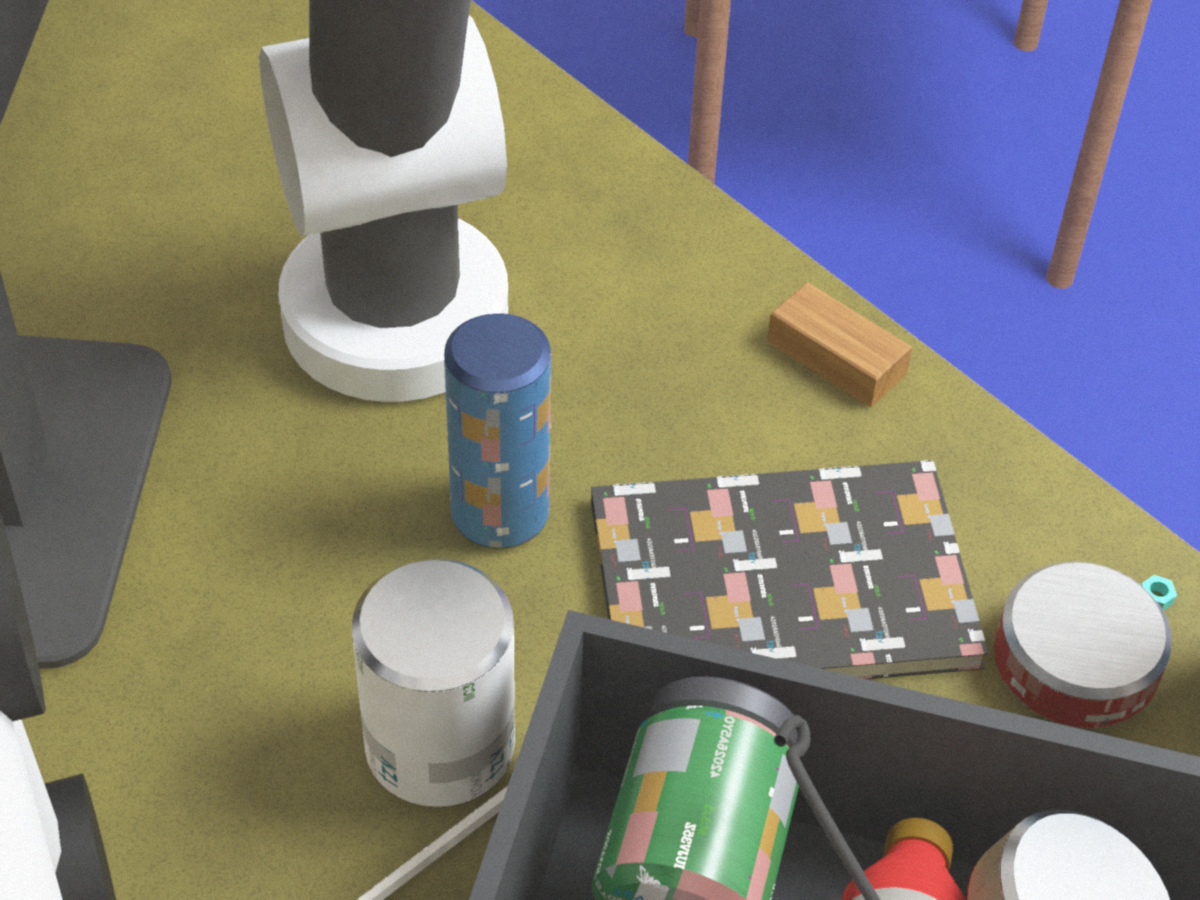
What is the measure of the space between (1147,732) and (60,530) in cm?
57.3

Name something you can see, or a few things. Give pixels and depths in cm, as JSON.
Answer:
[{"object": "can", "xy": [498, 428], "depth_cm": 104.9}, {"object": "book", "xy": [796, 567], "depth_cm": 110.9}]

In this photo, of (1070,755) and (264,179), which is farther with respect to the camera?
(264,179)

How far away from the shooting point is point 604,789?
1033 millimetres

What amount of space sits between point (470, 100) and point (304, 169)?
0.302 ft

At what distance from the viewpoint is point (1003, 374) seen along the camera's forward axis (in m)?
2.102

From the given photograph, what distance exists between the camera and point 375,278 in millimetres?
1153

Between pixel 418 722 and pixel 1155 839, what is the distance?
33.8 cm

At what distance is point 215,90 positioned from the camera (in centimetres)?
136.2

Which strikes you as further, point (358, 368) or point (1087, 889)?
point (358, 368)

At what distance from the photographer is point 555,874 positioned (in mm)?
1003

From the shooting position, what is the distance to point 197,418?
118.3 cm

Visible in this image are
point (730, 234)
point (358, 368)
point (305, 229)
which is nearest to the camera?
point (305, 229)

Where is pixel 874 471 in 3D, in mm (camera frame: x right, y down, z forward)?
(150, 12, 1152)

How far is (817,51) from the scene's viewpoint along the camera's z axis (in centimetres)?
241.5

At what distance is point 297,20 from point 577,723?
614mm

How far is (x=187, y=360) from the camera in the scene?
1211 millimetres

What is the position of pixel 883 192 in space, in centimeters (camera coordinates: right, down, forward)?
(30.4, -27.6, 226.7)
